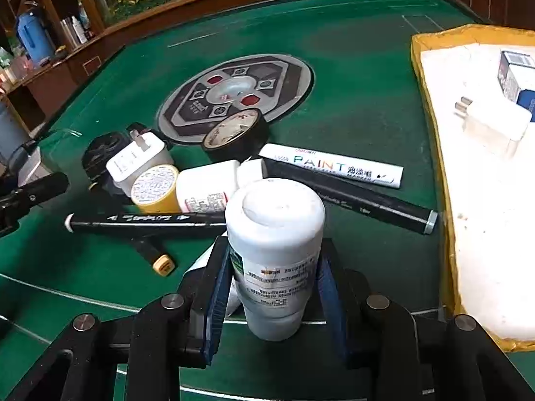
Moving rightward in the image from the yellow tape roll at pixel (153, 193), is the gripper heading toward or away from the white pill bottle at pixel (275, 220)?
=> toward
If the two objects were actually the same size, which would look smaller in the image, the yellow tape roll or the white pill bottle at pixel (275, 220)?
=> the yellow tape roll
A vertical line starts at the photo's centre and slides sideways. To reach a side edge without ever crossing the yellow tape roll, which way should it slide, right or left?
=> right
